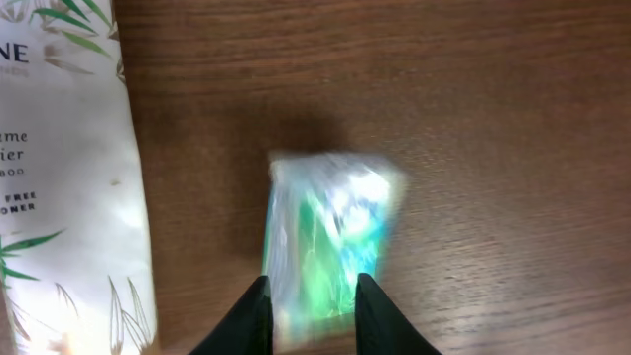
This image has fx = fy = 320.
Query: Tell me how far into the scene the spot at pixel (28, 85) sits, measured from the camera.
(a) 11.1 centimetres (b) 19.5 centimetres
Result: (a) 11.1 centimetres
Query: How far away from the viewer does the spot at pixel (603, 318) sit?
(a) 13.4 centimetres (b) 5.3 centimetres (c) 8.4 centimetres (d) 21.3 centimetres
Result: (d) 21.3 centimetres
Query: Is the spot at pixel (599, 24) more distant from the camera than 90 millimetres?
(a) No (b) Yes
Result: (b) Yes
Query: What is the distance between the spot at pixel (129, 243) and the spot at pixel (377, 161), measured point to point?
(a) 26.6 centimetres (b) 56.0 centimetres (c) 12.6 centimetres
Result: (c) 12.6 centimetres
